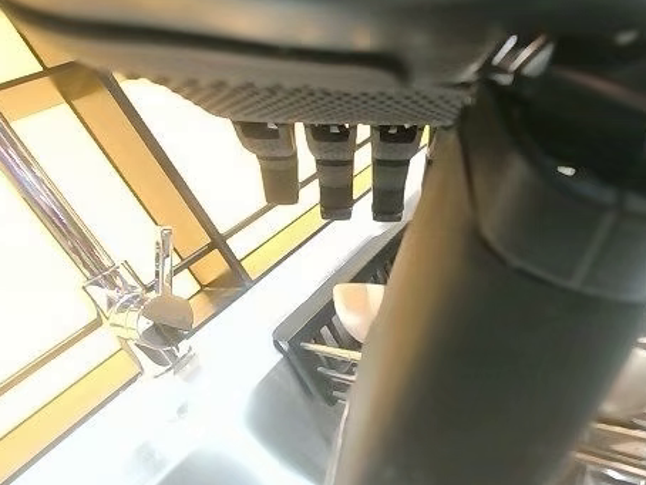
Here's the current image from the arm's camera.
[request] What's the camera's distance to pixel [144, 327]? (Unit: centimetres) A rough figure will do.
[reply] I'd say 41 cm.
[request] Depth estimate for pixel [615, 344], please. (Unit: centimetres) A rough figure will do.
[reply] I'd estimate 5 cm.
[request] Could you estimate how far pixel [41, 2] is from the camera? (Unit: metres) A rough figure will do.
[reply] I'd estimate 0.05 m.
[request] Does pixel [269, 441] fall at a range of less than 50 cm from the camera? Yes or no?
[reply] Yes.
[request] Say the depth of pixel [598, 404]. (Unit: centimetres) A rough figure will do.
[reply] The camera is 6 cm from pixel [598, 404].
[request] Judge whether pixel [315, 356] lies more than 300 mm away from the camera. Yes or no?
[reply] Yes.
